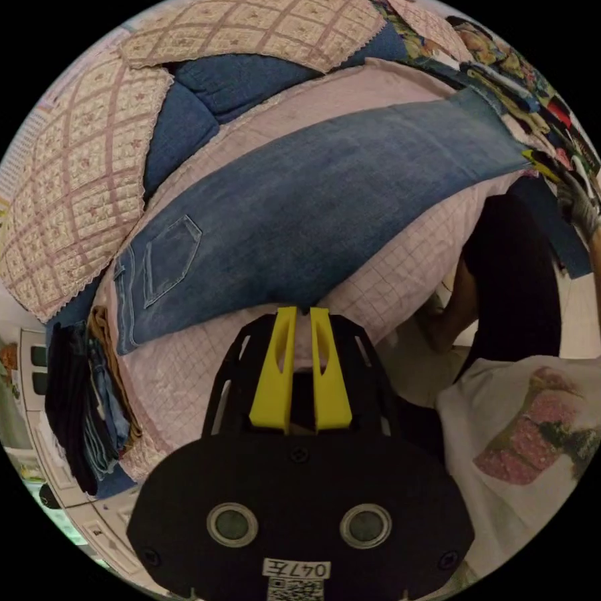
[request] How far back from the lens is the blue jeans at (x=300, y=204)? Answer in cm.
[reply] Roughly 34.6 cm from the viewpoint.
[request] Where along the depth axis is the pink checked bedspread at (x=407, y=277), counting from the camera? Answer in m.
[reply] 0.304 m from the camera.
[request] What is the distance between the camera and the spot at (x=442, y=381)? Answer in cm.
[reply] Roughly 75.7 cm.
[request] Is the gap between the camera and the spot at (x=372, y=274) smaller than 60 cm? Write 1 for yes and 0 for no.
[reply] 1
